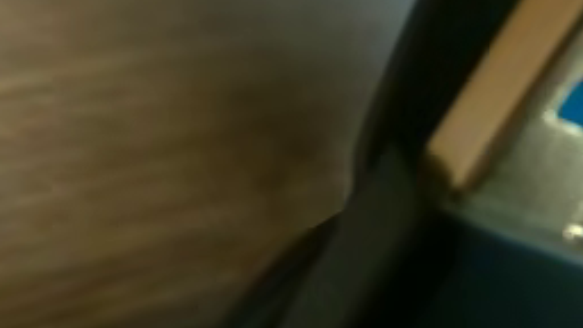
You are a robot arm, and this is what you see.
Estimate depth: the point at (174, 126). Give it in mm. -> About 110 millimetres.
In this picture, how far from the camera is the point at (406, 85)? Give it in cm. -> About 7.2 centimetres.
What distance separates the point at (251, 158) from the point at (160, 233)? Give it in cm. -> About 1.9 centimetres.
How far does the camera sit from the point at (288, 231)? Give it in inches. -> About 4.9 inches.
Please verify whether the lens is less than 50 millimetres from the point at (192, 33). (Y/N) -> N.
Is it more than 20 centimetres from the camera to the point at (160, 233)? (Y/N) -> N.
